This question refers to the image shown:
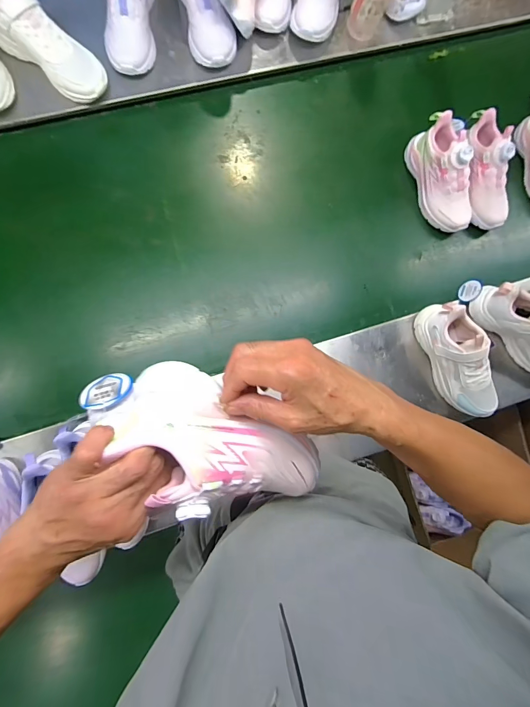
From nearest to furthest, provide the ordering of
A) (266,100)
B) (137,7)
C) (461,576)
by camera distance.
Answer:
(461,576), (137,7), (266,100)

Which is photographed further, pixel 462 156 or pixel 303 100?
pixel 303 100

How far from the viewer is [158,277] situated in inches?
27.53

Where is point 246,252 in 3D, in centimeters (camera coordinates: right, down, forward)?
(-3.9, -21.2, 72.1)

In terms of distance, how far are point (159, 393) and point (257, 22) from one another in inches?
30.97

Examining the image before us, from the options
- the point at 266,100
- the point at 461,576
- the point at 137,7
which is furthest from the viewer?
the point at 266,100

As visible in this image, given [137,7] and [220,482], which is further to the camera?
[137,7]

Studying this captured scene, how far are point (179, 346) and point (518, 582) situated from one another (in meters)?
0.579

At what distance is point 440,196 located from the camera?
713mm

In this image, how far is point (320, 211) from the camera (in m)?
0.732

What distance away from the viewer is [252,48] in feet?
2.290

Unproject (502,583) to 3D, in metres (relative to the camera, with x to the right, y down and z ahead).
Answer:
(0.175, 0.169, 0.253)

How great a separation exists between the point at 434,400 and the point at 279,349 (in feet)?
1.807

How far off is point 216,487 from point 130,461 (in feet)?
0.246

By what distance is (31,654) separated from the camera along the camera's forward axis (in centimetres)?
160.1

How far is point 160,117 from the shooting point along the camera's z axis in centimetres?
68.5

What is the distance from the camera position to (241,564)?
0.323 meters

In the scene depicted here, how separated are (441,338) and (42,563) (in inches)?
25.69

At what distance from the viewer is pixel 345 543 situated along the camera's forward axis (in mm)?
342

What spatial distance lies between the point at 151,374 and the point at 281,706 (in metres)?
0.243

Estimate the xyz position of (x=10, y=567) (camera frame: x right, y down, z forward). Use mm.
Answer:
(-198, 166, 267)

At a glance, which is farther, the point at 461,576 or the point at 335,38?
the point at 335,38

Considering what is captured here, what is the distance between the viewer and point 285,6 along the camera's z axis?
694 millimetres
